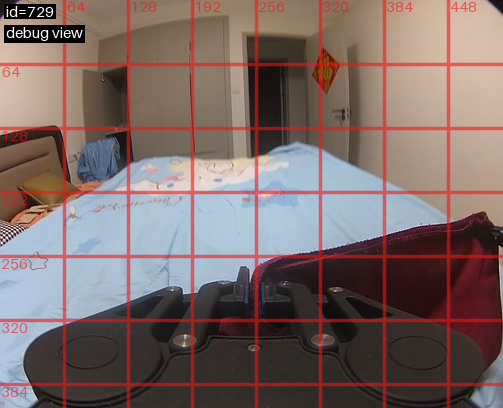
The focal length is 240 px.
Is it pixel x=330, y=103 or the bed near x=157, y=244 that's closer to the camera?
the bed near x=157, y=244
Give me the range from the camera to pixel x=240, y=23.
226 centimetres
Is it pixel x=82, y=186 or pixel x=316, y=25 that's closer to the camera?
pixel x=82, y=186
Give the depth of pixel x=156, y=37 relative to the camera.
216 centimetres
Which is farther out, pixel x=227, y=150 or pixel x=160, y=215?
pixel x=227, y=150
